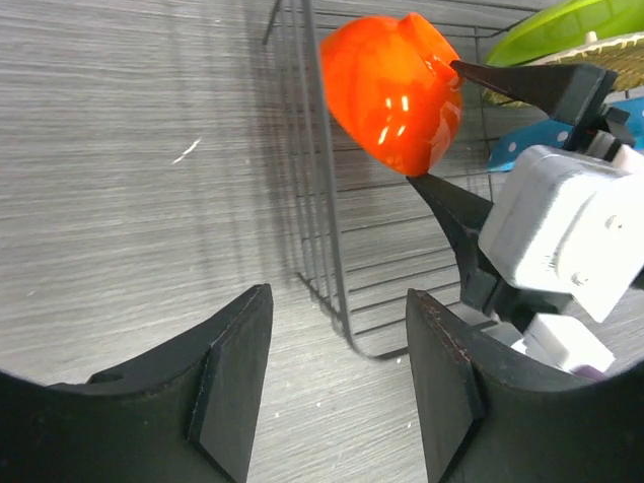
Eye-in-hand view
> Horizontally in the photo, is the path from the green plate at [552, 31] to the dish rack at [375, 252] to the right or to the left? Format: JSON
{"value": "left"}
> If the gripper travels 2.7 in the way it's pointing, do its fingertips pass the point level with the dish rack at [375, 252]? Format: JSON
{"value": false}
